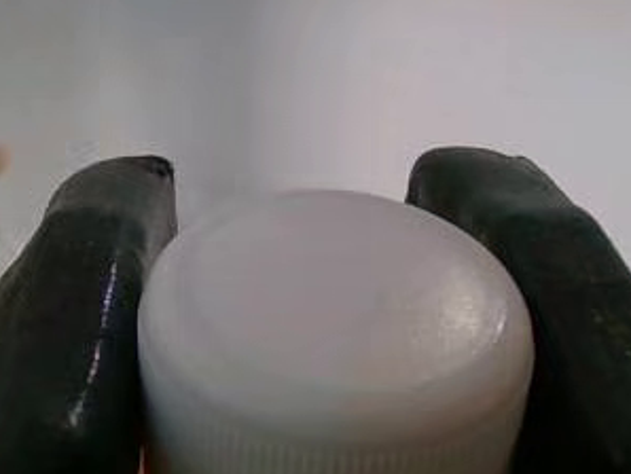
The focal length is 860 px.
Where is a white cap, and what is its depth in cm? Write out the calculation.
Position in the image: (335, 341)
Edges: (149, 405), (524, 405)
Apparent size = 524 − 149 = 375 px
Real size ≈ 2.6 cm
Distance = focal length × real size / apparent size = 860 × 2.6 / 375 = 6.0 cm
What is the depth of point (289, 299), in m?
0.06
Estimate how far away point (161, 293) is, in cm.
6.6
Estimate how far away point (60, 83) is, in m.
0.40
